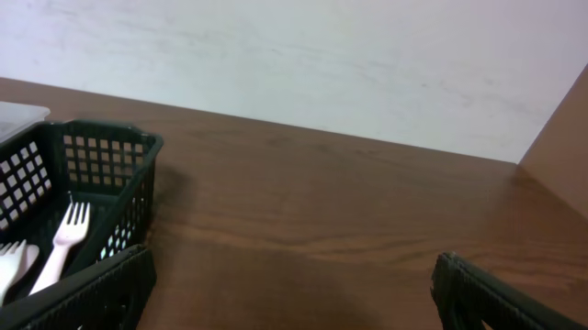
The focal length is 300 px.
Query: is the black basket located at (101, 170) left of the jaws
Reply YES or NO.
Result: YES
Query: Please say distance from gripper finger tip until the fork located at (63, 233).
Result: about 286 mm
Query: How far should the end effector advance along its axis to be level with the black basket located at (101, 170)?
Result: about 223 mm
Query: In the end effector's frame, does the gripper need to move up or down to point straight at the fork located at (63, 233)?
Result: down
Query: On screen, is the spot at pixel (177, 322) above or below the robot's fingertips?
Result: below
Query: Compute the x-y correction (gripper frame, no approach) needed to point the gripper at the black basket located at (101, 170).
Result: 213 mm to the left, 72 mm down
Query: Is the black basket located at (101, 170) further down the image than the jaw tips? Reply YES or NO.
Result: NO
